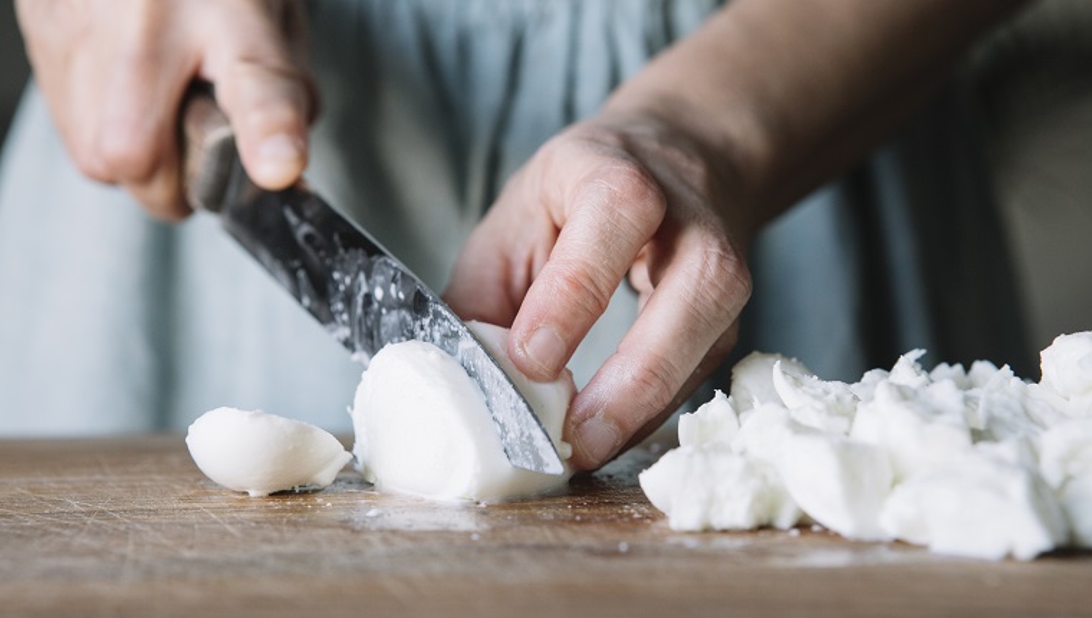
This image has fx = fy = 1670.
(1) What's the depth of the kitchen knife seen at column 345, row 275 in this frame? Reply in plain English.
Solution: The picture puts the kitchen knife seen at column 345, row 275 at a depth of 560 millimetres.
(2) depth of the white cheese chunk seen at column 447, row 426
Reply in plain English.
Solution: The camera sees the white cheese chunk seen at column 447, row 426 at a depth of 493 millimetres.
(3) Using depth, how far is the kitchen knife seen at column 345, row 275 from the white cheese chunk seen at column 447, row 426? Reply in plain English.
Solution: Between the kitchen knife seen at column 345, row 275 and the white cheese chunk seen at column 447, row 426, the distance is 90 millimetres.
